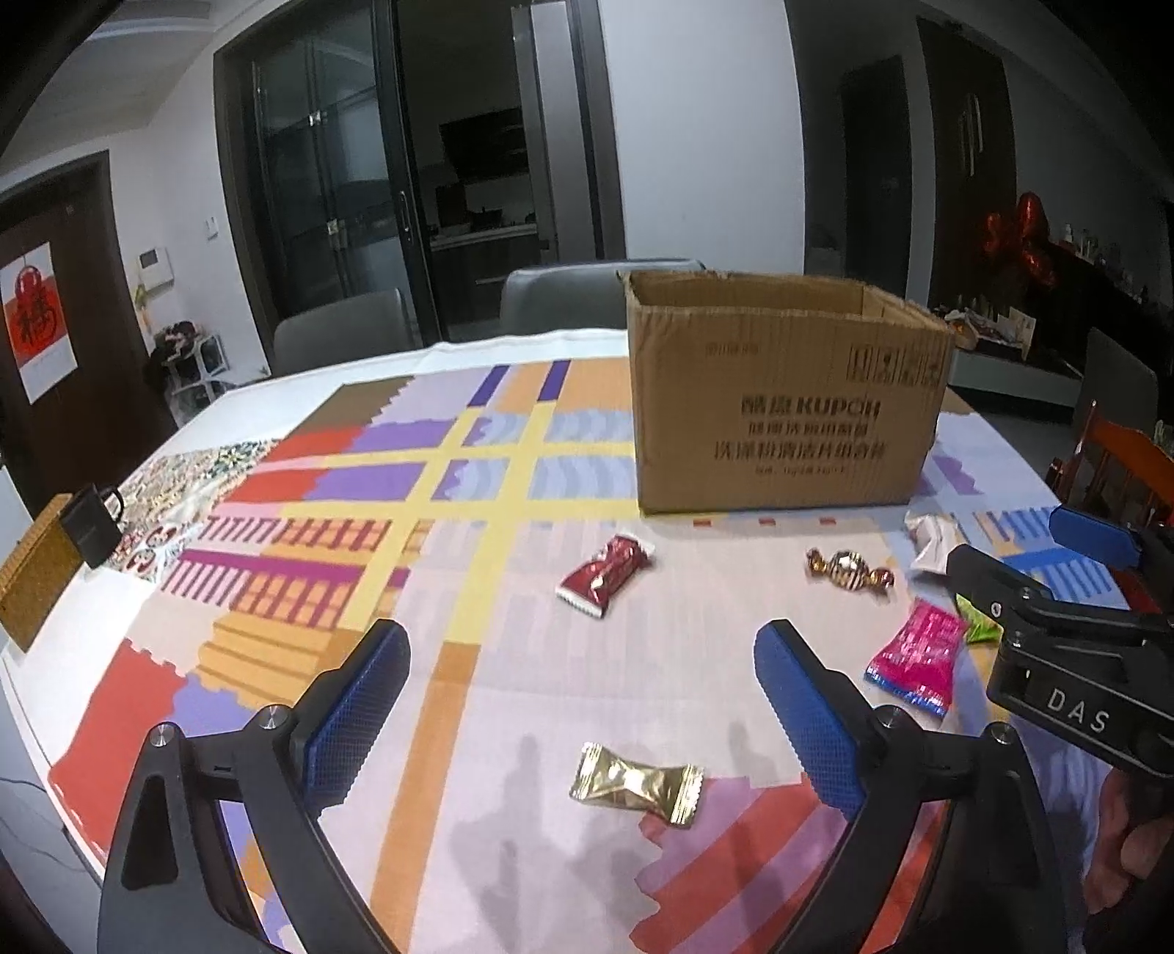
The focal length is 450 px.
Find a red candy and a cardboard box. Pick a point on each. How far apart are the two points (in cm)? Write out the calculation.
Red candy: pixel (596, 581), depth ~ 26.8 cm
Cardboard box: pixel (776, 389), depth ~ 25.7 cm
Difference across the image ~ 16.3 cm
Depth difference = 26.8 - 25.7 = 1.1 cm
Total distance = sqrt(difference across the image**2 + depth difference**2) = sqrt(16.3**2 + 1.1**2) = 16.3 cm
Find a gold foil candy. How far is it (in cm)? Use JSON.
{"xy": [609, 780], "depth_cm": 18.0}
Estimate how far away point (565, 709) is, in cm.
21.8
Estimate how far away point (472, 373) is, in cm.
61.7
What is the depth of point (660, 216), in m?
1.187
